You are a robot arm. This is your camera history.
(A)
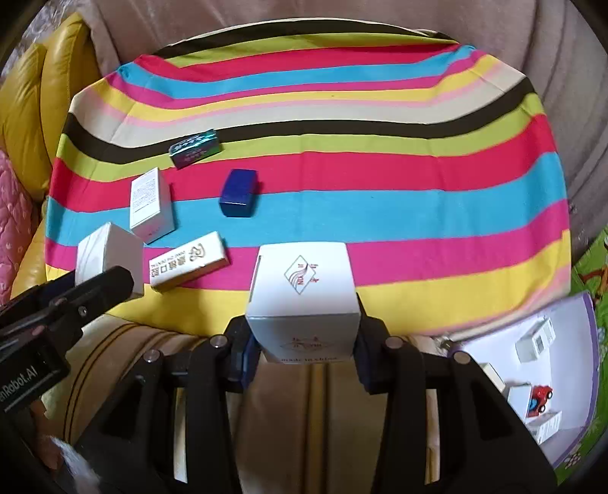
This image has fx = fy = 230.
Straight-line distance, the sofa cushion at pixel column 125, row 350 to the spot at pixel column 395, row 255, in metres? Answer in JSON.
{"answer_m": 0.242}

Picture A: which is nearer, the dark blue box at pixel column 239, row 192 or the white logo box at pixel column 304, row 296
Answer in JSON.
{"answer": "white logo box"}

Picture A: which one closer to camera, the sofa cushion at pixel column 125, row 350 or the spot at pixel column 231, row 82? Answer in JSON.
{"answer": "sofa cushion at pixel column 125, row 350"}

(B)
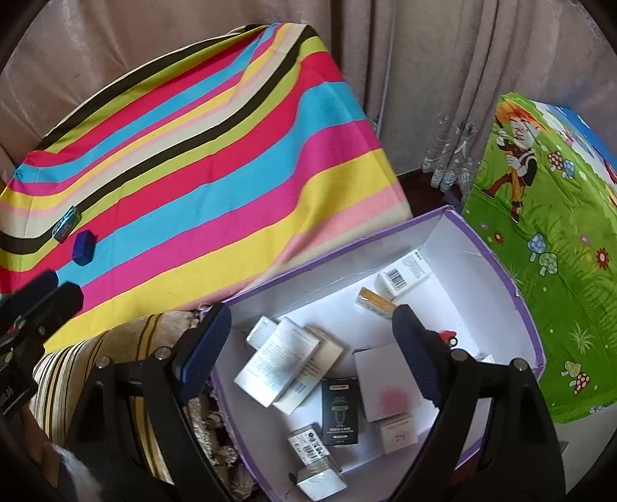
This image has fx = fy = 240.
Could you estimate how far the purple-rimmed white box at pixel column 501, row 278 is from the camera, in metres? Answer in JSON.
{"answer_m": 0.204}

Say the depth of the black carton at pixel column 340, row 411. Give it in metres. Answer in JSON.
{"answer_m": 0.207}

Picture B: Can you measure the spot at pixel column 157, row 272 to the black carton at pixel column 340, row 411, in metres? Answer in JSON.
{"answer_m": 0.253}

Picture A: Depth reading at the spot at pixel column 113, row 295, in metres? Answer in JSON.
{"answer_m": 0.085}

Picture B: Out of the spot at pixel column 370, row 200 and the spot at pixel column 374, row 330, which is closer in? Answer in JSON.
{"answer": "spot at pixel column 370, row 200"}

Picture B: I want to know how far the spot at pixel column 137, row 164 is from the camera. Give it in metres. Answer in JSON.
{"answer_m": 0.340}

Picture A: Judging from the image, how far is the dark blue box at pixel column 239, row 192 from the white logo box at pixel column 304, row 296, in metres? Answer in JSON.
{"answer_m": 0.166}

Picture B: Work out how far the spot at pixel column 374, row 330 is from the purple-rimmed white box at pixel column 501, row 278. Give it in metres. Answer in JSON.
{"answer_m": 0.175}

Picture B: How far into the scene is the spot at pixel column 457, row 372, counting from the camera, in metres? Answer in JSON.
{"answer_m": 0.060}

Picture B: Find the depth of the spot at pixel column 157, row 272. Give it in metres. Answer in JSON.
{"answer_m": 0.225}

